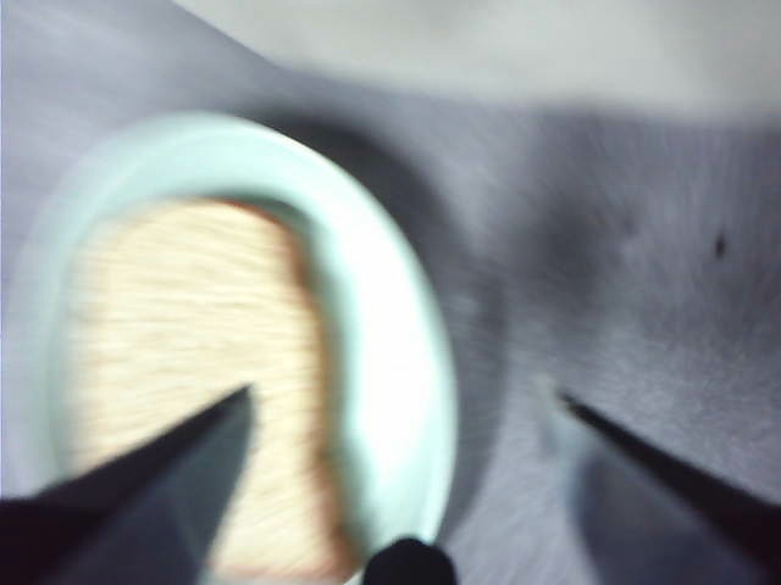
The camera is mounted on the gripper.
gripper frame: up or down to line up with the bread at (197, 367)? Down.
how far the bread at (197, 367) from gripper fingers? ~9.9 cm.
